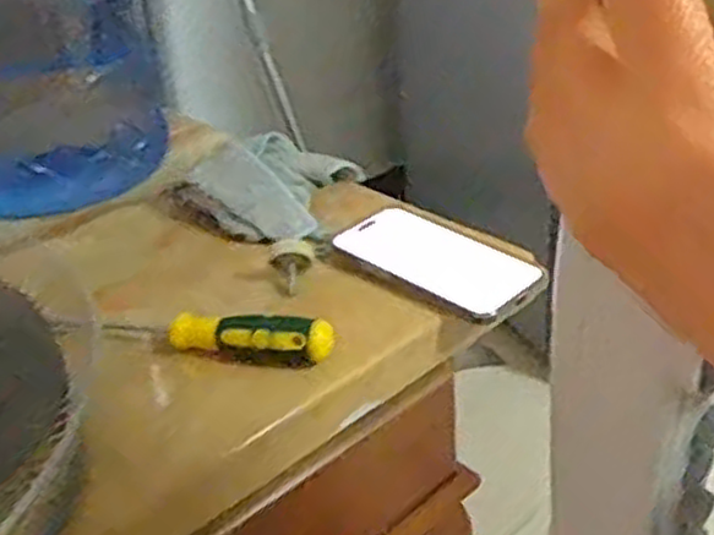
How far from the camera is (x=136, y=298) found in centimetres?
63.0

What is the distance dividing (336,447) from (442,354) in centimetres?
9.0

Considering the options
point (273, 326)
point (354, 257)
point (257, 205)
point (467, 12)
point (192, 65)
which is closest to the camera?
point (273, 326)

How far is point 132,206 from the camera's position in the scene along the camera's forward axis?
72.5 cm

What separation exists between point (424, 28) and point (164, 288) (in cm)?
87.2

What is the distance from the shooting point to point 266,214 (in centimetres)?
65.7

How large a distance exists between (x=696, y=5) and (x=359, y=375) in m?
0.403

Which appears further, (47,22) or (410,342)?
(47,22)

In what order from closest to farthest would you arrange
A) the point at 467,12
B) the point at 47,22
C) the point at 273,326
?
the point at 273,326
the point at 47,22
the point at 467,12

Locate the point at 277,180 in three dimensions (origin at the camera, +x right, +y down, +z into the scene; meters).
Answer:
(-0.062, -0.069, 0.688)

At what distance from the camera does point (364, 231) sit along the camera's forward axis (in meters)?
0.631

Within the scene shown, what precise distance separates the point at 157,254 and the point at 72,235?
87 millimetres

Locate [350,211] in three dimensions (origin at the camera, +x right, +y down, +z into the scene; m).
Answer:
(-0.004, -0.045, 0.685)

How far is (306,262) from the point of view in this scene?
1.949 feet

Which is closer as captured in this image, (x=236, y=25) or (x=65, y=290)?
(x=65, y=290)

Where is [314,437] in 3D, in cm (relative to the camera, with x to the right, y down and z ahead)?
(-2.6, 10.4, 53.1)

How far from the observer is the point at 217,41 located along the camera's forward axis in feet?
3.678

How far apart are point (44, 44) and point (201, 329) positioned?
1.190 feet

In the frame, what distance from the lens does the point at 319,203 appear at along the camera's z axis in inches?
26.97

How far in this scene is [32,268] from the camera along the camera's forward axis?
0.680 metres

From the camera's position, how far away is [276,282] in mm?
608

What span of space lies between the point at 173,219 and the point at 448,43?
31.62 inches

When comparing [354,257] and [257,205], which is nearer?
[354,257]
